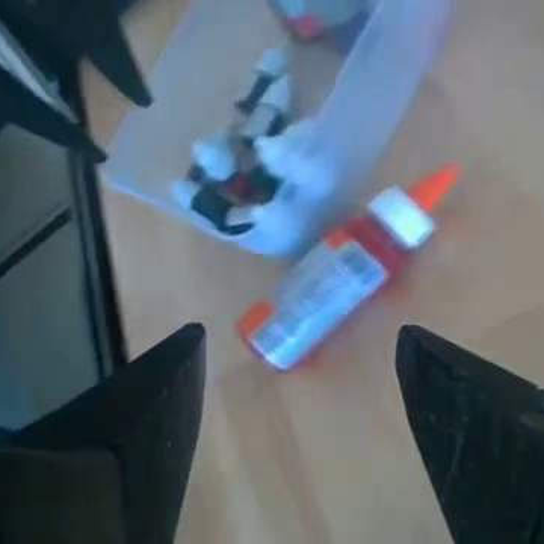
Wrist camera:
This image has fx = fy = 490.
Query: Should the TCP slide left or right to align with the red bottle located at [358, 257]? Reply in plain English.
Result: To grasp the red bottle located at [358, 257], the jaws have to slide right.
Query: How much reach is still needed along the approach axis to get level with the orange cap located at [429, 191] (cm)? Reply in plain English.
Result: To be level with the orange cap located at [429, 191], the gripper must still advance 11.1cm.
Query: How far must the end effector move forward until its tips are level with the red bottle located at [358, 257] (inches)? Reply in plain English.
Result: The approach-axis offset between the TCP and the red bottle located at [358, 257] is 3.9in.
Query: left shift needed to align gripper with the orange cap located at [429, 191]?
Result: No
